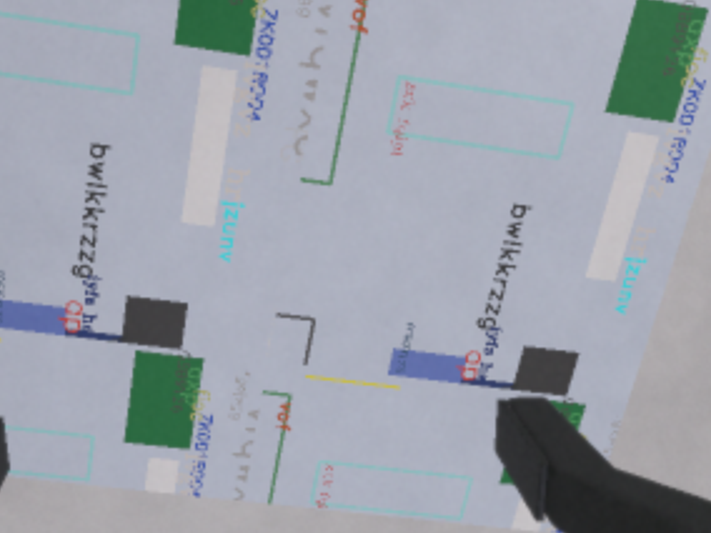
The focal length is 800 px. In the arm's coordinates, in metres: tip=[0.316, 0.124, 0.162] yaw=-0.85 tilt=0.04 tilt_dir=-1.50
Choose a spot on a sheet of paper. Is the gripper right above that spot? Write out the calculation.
Sheet of paper: pixel (231, 183)
Going straight down, the gripper lands at: (228, 192)
Error right in the picture ≈ 0.001 m
Error up in the picture ≈ 0.003 m
Picture right, in the arm's axes = (cos(yaw), sin(yaw)) = (cos(-0.85), sin(-0.85)) = (0.660, -0.751)
Picture up, in the arm's axes = (-sin(yaw), cos(yaw)) = (0.751, 0.660)
Move = error right * picture right + error up * picture up = 0.001 * (0.660, -0.751) + 0.003 * (0.751, 0.660) = (0.003, 0.001) m
Goal = tip + move = (0.316, 0.124) + (0.003, 0.001) = (0.319, 0.125) m
Distance to move = sqrt(0.003^2 + 0.001^2) = 0.003 m
Lined up (within 0.02 m)? 0.003 < 0.02, so yes
